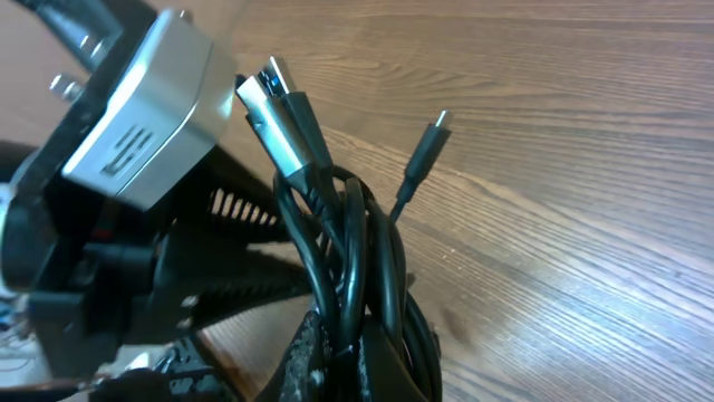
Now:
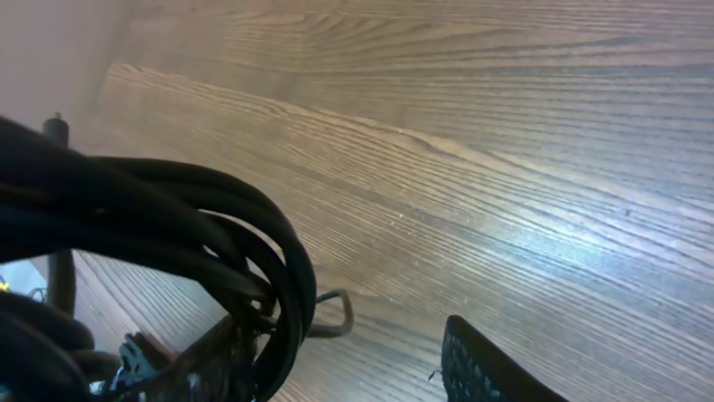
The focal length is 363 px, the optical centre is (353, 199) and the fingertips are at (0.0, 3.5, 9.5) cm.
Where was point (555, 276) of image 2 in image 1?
[600, 326]
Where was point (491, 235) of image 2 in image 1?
[540, 279]
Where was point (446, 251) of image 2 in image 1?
[495, 289]
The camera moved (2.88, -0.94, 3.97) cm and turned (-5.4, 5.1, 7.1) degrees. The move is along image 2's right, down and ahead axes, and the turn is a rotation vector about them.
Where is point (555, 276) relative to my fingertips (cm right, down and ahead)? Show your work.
Same point in image 1: (600, 326)
Lens distortion: small
Corrected for the turn = (600, 326) rotated by (5.4, -5.1, -7.1) degrees = (561, 256)
Disparity in y = 256 - 276 = -20 px
Pixels from centre = 256 - 199 = 57 px
Depth = (focal length * move down - pixels from centre * move ahead) / disparity = (363 * (-0.94) - 57 * 3.97) / (-20) = (-341.22 - 226.29) / (-20) = -567.51 / (-20) = 28.4 cm
Right of the camera = (x - centre x) * depth / focal length = (555 - 353) * 28.4 / 363 = 15.8 cm
Down from the camera = (y - centre y) * depth / focal length = (276 - 199) * 28.4 / 363 = 6.0 cm
From the fingertips = (right, down, depth) - fingertips = (15.8, 6.0, 28.4) - (0.0, 3.5, 9.5) = (15.8, 2.5, 18.9) cm
Between the fingers? no
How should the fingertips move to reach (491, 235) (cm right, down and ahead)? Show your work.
Same point in image 1: (540, 279)
Lens distortion: small
Corrected for the turn = (540, 279) rotated by (5.4, -5.1, -7.1) degrees = (505, 221)
Disparity in x = 505 - 491 = 14 px
Pixels from centre = 505 - 353 = 152 px
Depth = (focal length * move right - pixels from centre * move ahead) / disparity = (363 * 2.88 - 152 * 3.97) / 14 = (1045.44 - 603.44) / 14 = 442 / 14 = 31.6 cm
Right of the camera = (x - centre x) * depth / focal length = (491 - 353) * 31.6 / 363 = 12.0 cm
Down from the camera = (y - centre y) * depth / focal length = (235 - 199) * 31.6 / 363 = 3.1 cm
From the fingertips = (right, down, depth) - fingertips = (12.0, 3.1, 31.6) - (0.0, 3.5, 9.5) = (12.0, -0.4, 22.1) cm
Between the fingers? no
